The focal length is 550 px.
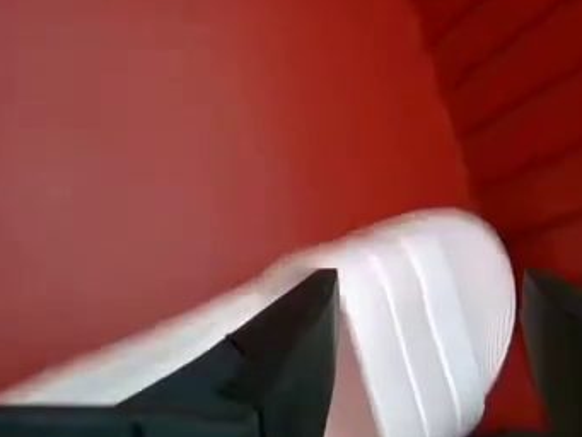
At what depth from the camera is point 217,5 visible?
0.278 m

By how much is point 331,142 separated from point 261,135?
0.126ft

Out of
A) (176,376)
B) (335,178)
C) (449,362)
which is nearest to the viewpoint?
(176,376)

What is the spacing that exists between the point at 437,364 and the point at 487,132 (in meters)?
0.155

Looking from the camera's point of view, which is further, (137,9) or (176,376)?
(137,9)

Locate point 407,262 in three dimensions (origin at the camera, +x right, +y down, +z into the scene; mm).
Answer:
(46, 17, 213)

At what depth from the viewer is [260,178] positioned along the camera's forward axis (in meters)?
0.264

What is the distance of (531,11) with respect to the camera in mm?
264

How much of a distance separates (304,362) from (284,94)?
22.1cm

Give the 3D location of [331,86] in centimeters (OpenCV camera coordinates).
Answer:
(2.3, -7.1, 29.5)

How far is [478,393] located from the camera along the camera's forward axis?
0.707 ft

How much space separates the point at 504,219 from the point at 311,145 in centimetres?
12.1

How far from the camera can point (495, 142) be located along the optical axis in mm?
300

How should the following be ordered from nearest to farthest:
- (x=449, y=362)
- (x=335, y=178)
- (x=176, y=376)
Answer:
(x=176, y=376) → (x=449, y=362) → (x=335, y=178)

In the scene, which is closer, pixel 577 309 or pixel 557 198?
pixel 577 309

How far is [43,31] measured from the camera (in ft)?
0.793

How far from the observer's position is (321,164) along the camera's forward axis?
280mm

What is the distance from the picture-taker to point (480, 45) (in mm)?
298

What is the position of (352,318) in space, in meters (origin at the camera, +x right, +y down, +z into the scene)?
(0.022, 0.035, 0.194)

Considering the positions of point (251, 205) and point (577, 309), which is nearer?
point (577, 309)

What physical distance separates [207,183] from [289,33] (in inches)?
3.83

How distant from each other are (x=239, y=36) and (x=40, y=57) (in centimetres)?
9.0

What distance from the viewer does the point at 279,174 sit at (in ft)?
0.882
